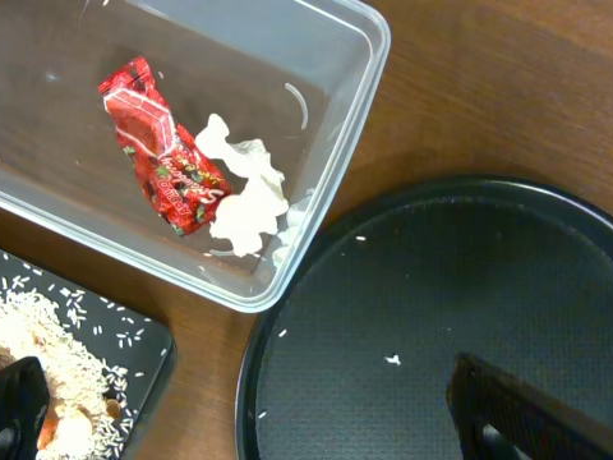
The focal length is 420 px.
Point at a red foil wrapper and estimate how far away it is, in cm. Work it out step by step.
Position in the image: (183, 184)
Endpoints: (111, 76), (208, 222)
Apparent size = √((208 - 111)² + (222 - 76)²) = 175 px
Actual size ≈ 12.9 cm
Depth = focal length · actual size / apparent size = 420 · 12.9 / 175 = 31.0 cm
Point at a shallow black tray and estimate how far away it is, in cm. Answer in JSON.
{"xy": [493, 270], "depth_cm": 32.6}
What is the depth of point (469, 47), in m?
0.337
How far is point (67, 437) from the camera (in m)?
0.302
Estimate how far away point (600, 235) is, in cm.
32.2
